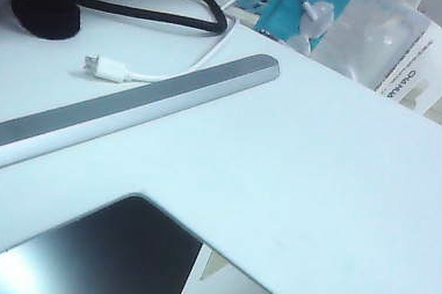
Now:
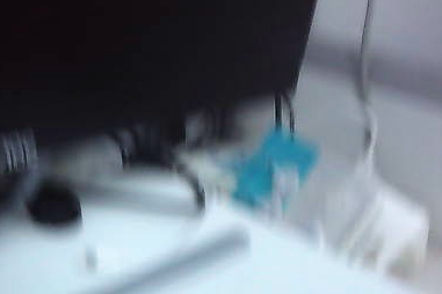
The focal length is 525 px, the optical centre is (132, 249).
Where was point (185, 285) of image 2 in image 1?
[201, 108]
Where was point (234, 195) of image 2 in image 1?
[256, 29]
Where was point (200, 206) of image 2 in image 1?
[219, 30]
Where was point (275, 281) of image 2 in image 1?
[305, 114]
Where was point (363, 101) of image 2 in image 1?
out of view
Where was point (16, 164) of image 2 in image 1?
out of view
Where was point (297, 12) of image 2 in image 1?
out of view
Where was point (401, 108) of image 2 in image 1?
out of view
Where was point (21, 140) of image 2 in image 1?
out of view
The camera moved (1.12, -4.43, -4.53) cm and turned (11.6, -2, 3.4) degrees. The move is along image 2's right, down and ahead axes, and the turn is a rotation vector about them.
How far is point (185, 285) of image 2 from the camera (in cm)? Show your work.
Match in image 1: (201, 108)
Lens distortion: small
Without the rotation = (201, 108) rotated by (-11.6, 2, -3.4) degrees = (212, 213)
Disparity in y = 213 - 285 = -72 px
Pixels from centre = 213 - 249 = -36 px
Depth = (focal length * move down - pixels from centre * move ahead) / disparity = (525 * (-4.43) - (-36) * (-4.53)) / (-72) = (-2325.75 - 163.08) / (-72) = -2488.83 / (-72) = 34.6 cm
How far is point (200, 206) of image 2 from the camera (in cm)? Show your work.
Match in image 1: (219, 30)
Lens distortion: small
Without the rotation = (219, 30) rotated by (-11.6, 2, -3.4) degrees = (223, 141)
Disparity in y = 141 - 206 = -65 px
Pixels from centre = 141 - 249 = -108 px
Depth = (focal length * move down - pixels from centre * move ahead) / disparity = (525 * (-4.43) - (-108) * (-4.53)) / (-65) = (-2325.75 - 489.24) / (-65) = -2814.99 / (-65) = 43.3 cm
